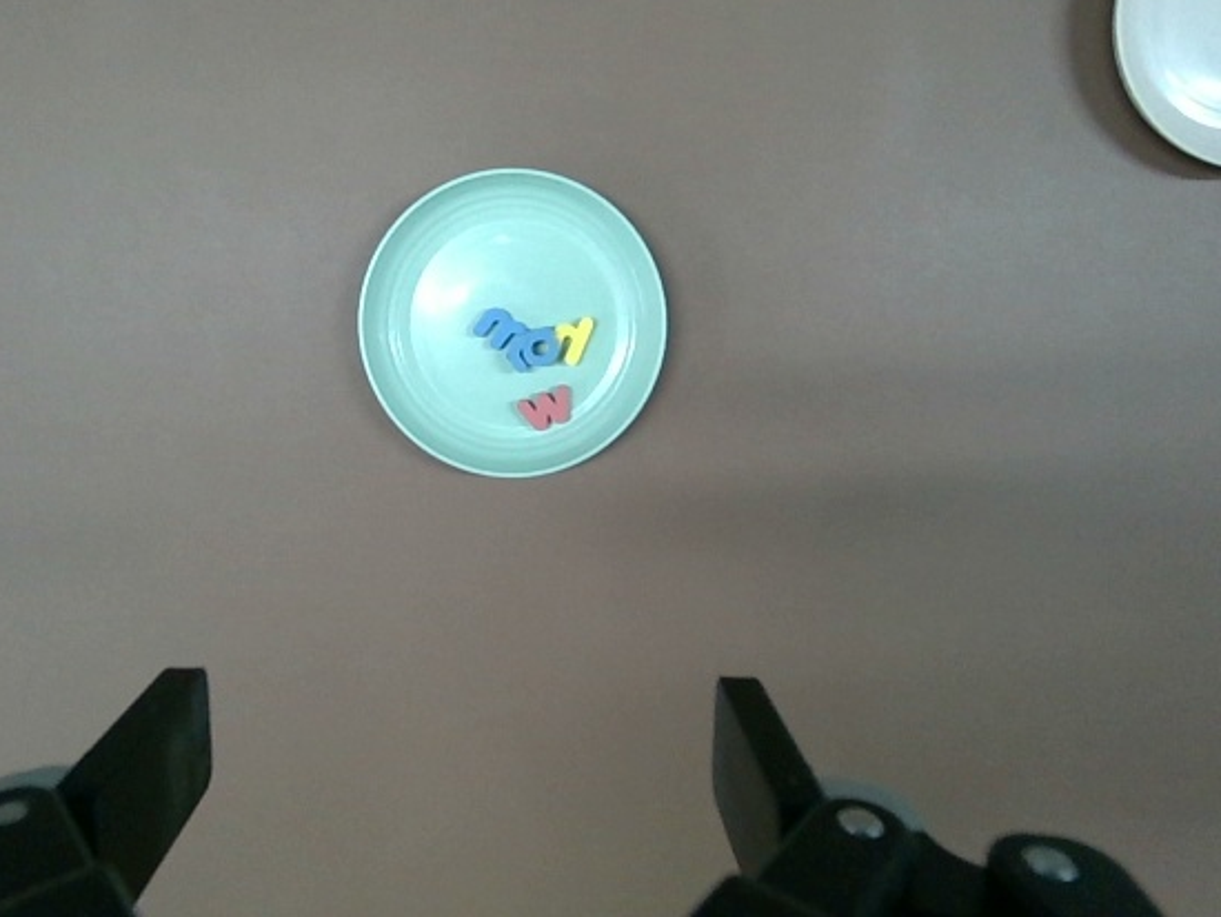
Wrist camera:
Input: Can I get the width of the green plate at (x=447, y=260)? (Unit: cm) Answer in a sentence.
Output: It's about 20.0 cm across.
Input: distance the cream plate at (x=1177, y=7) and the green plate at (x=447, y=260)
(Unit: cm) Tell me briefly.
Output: Close to 49.3 cm.
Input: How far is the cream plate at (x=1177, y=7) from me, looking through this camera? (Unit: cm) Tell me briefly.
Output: About 54.4 cm from the camera.
